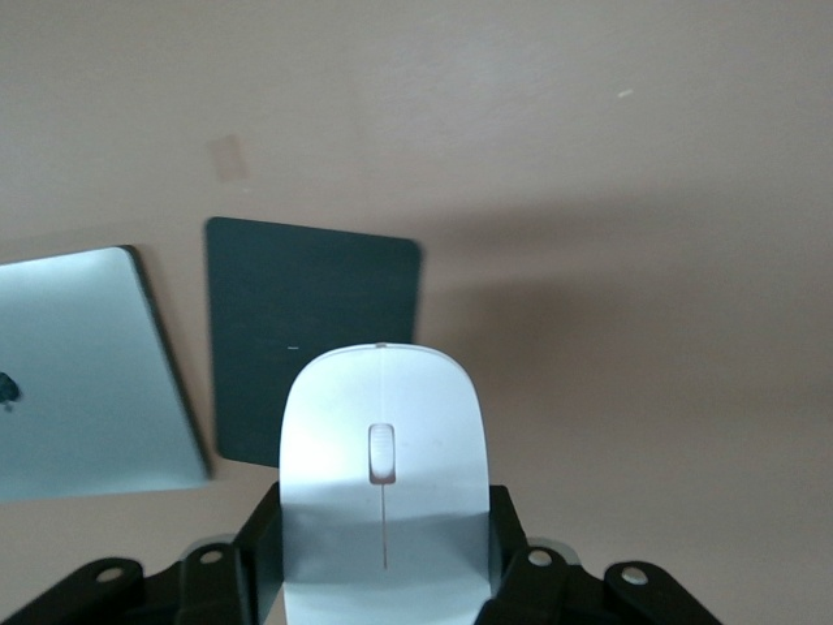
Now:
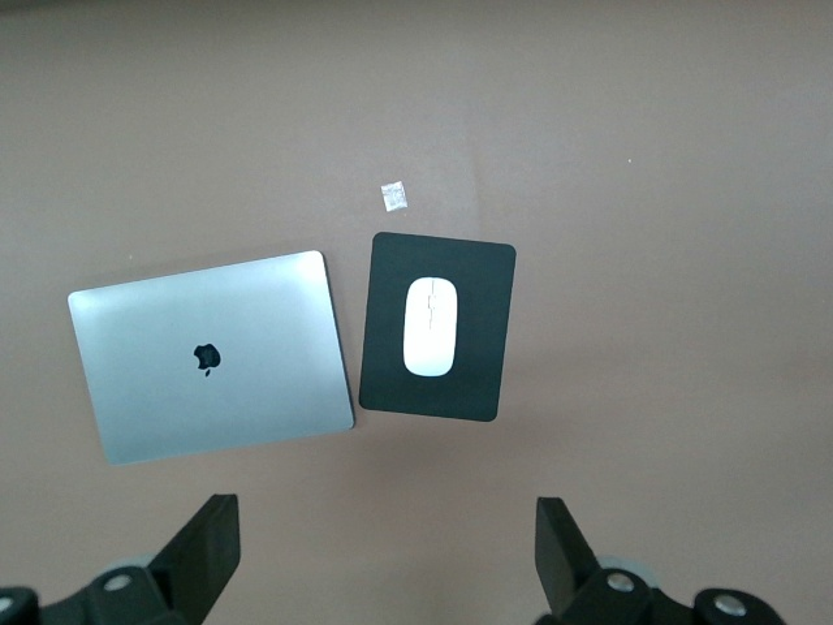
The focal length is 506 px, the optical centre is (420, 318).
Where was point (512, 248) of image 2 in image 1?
[412, 242]
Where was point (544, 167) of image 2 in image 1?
[468, 107]
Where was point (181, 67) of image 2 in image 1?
out of view
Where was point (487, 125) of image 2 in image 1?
[368, 31]
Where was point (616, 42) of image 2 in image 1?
out of view
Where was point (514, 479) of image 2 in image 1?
hidden
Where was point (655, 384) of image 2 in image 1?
[634, 449]
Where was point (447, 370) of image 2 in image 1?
hidden
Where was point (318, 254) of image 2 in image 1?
[123, 251]
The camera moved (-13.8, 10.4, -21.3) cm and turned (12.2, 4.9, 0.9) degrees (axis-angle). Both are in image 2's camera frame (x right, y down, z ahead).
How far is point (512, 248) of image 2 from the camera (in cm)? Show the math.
Same point in image 1: (412, 242)
Lens distortion: small
Without the rotation = (412, 242) rotated by (-12.2, -4.9, -0.9) degrees = (368, 351)
Shift in x = 368 − 512 = -144 px
Pixels from centre = 368 − 420 = -52 px
Depth = (focal length × move right − pixels from centre × move ahead) / shift = (506 × (-13.8) − (-52) × (-21.3)) / (-144) = (-6982.8 − 1107.6) / (-144) = -8090.4 / (-144) = 56.2 cm
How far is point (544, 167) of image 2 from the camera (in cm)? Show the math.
Same point in image 1: (468, 107)
Lens distortion: small
Without the rotation = (468, 107) rotated by (-12.2, -4.9, -0.9) degrees = (421, 225)
Shift in x = 421 − 544 = -123 px
Pixels from centre = 421 − 420 = 1 px
Depth = (focal length × move right − pixels from centre × move ahead) / shift = (506 × (-13.8) − 1 × (-21.3)) / (-123) = (-6982.8 − (-21.3)) / (-123) = -6961.5 / (-123) = 56.6 cm
